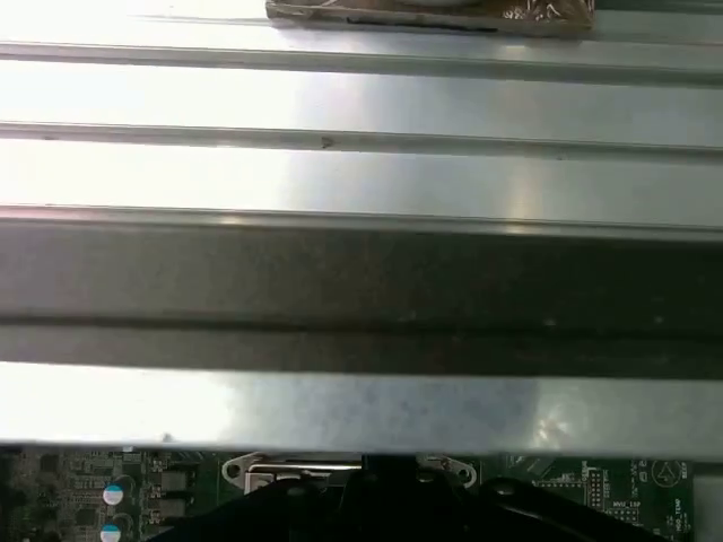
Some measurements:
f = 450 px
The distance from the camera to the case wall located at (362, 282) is 4.4 cm.
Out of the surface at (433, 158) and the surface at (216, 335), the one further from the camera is the surface at (433, 158).
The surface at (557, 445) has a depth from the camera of 4.4 cm.
